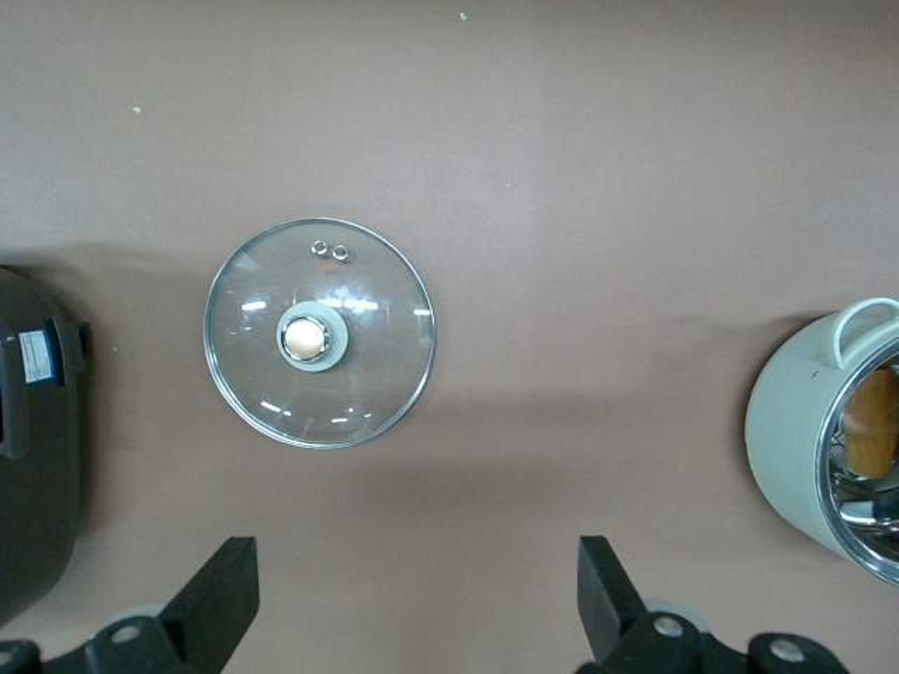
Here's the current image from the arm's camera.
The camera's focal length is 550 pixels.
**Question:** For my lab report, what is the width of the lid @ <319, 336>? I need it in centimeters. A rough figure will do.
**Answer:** It measures about 24 centimeters.

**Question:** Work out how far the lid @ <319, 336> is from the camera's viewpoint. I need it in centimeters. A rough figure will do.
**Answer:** 50 centimeters, roughly.

